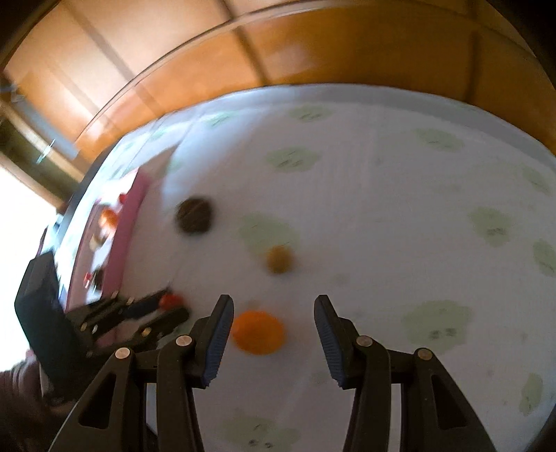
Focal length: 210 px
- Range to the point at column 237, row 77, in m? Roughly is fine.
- Seen from the camera, the point at column 237, row 77 lies at a depth of 0.33m.
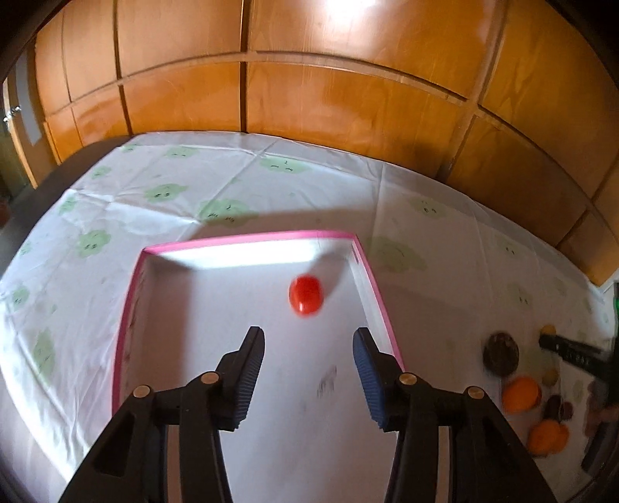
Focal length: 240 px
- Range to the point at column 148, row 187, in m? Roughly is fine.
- Seen from the camera, the point at column 148, row 187 lies at a depth of 0.26m.
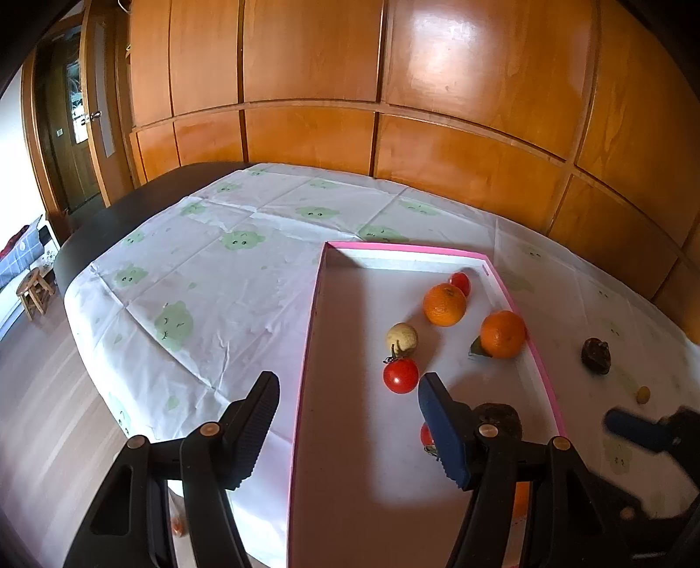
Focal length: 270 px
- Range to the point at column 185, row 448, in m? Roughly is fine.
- Seen from the camera, the point at column 185, row 448 lies at a depth of 0.06m.
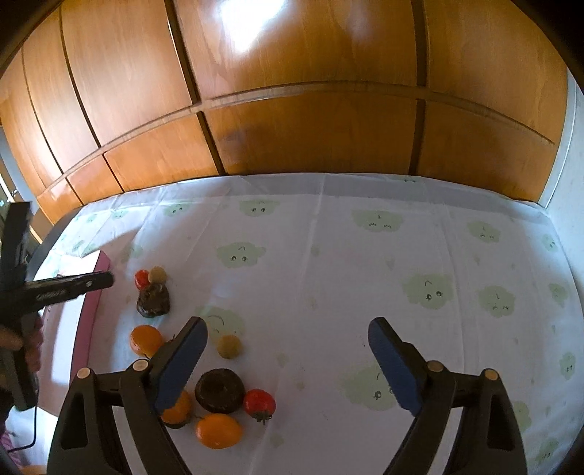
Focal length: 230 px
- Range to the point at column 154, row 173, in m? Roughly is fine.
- Seen from the camera, the point at column 154, row 173 lies at a depth of 0.47m.
